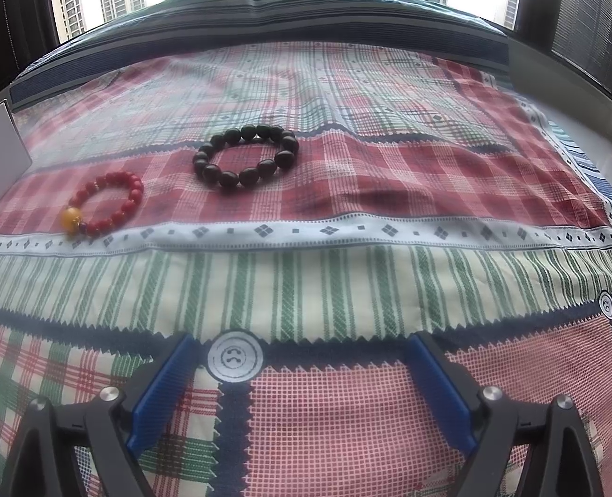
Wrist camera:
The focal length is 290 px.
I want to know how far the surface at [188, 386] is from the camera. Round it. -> 4 inches
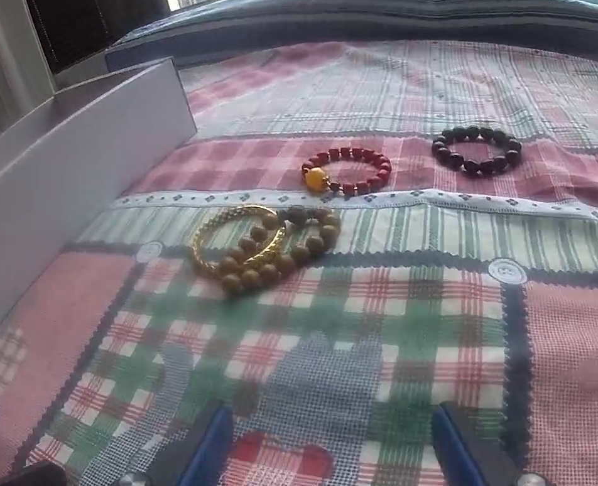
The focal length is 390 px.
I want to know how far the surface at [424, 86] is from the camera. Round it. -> 16 inches
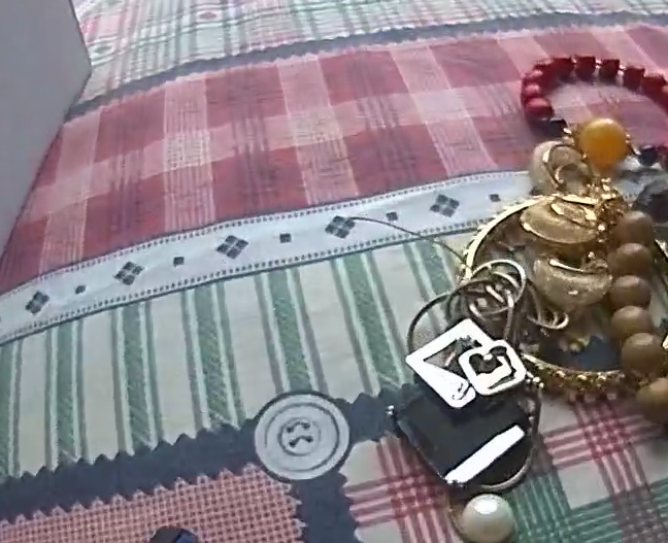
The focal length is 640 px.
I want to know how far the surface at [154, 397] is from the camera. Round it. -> 6 inches
